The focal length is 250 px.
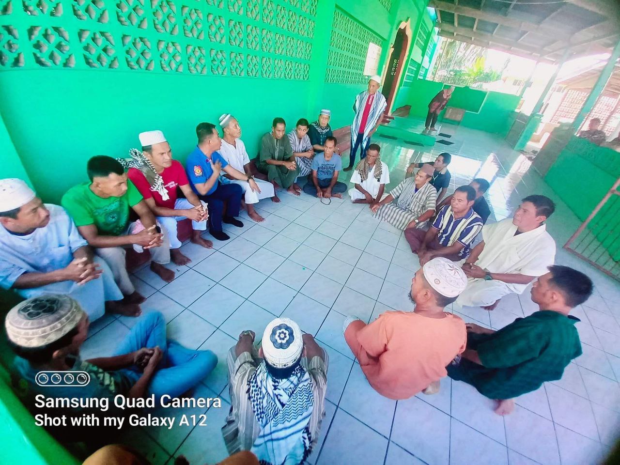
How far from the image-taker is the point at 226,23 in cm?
272

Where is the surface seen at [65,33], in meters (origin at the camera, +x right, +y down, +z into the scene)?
(-1.62, -1.32, 1.67)

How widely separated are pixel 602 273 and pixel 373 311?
144 inches

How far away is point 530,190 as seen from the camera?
6.05 meters

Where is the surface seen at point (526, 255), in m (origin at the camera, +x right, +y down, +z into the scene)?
(1.85, 0.20, 2.16)

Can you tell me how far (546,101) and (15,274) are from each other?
1586 centimetres

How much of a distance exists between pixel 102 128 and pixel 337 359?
2.58 m

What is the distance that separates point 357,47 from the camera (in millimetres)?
5684

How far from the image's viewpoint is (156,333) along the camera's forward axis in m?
1.63

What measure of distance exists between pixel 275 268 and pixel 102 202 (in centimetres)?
151

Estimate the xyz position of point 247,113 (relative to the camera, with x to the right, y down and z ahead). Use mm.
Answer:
(-859, -1641, 3479)

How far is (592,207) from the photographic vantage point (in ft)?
15.7

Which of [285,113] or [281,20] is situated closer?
[281,20]

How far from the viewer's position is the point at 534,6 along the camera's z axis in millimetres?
6742

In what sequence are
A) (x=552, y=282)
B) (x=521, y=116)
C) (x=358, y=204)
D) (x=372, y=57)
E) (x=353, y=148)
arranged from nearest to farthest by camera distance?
1. (x=552, y=282)
2. (x=358, y=204)
3. (x=353, y=148)
4. (x=372, y=57)
5. (x=521, y=116)

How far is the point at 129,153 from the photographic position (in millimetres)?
2268

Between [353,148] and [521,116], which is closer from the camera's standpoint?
[353,148]

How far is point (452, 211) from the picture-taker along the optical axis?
8.89ft

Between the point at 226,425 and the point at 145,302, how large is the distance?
1285 millimetres

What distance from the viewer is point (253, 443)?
1073mm

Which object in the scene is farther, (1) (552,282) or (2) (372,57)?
(2) (372,57)

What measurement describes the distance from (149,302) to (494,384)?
8.44 ft

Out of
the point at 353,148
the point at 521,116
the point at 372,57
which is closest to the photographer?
the point at 353,148
